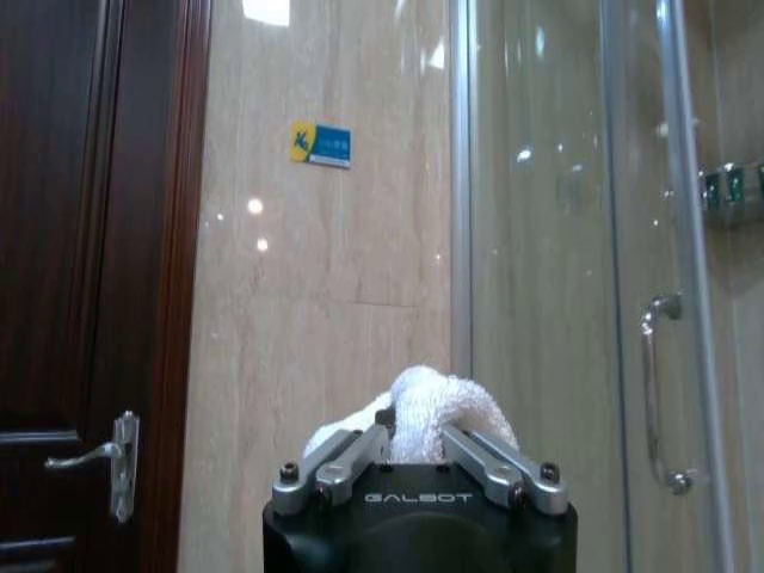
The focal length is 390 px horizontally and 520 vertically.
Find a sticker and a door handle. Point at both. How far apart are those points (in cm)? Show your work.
Sticker: pixel (316, 143), depth ≈ 77.6 cm
Door handle: pixel (121, 450), depth ≈ 71.1 cm
Gap in the image plane ≈ 56.3 cm
Depth gap = 77.6 - 71.1 = 6.5 cm
Total distance = √(gap in the image plane² + depth gap²) = √(56.3² + 6.5²) = 56.7 cm
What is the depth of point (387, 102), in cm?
82.4
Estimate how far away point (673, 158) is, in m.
0.43
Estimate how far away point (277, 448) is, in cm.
70.2
